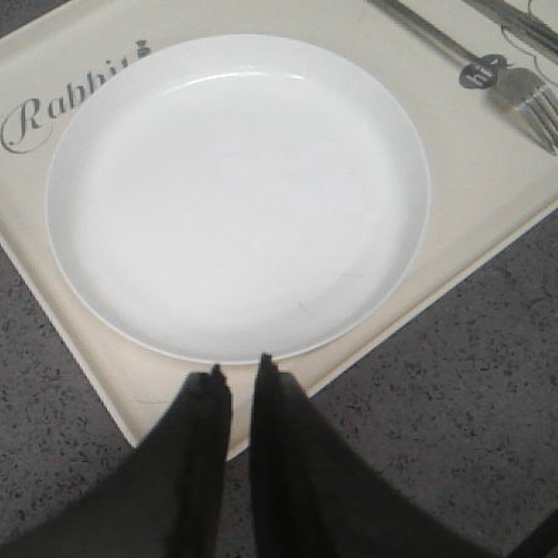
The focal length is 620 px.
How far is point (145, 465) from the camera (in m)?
0.083
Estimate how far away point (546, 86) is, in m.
0.325
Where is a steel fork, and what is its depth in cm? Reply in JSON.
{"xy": [520, 87], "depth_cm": 33.1}
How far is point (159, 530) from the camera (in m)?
0.066
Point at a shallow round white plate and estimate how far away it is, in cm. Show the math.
Pixel: (239, 183)
Opposite edges: (48, 198), (428, 198)
Apparent size = 428 - 48 = 380 px
True size: about 18.4 cm
Distance from the camera = focal length * true size / apparent size = 620 * 18.4 / 380 = 30.0 cm
